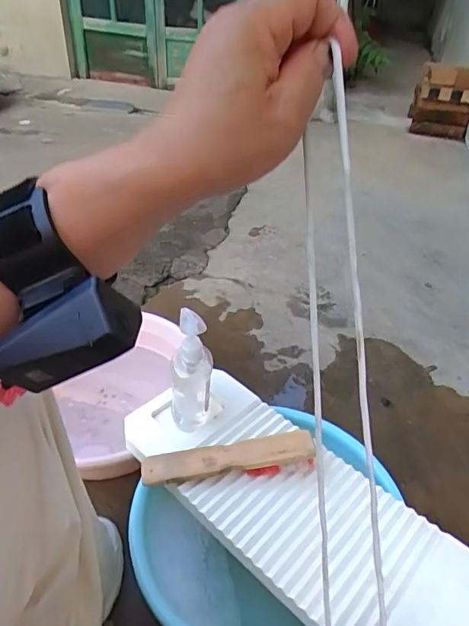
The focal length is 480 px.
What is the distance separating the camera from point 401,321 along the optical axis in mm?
1108

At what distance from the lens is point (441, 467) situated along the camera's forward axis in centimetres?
79.0

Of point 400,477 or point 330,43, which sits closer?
point 330,43

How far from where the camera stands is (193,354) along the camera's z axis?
604 mm

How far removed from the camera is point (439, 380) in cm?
97.0

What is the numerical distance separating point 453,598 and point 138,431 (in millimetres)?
417

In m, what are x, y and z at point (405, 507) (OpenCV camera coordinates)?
(0.208, 0.236, 0.579)

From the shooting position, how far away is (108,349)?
0.683ft

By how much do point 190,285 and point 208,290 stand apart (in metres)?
0.047

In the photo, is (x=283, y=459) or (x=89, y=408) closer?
(x=283, y=459)

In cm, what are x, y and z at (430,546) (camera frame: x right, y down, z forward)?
(22.3, 26.6, 54.3)

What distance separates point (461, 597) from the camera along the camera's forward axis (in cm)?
49.3

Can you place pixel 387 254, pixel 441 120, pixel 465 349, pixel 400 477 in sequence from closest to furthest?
pixel 400 477, pixel 465 349, pixel 387 254, pixel 441 120

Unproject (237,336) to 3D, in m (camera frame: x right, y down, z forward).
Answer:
(0.007, 0.052, 1.042)

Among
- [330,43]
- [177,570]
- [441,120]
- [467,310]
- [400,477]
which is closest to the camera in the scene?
[330,43]

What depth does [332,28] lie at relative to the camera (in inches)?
8.88

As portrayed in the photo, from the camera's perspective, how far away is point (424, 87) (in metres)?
2.123

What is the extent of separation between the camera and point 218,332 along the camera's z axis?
104.9 cm

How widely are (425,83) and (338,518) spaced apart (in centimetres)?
211.9

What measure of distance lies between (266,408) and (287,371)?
280mm

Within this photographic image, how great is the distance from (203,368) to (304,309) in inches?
21.98

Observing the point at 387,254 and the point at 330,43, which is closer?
the point at 330,43

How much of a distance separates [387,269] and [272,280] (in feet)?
1.045
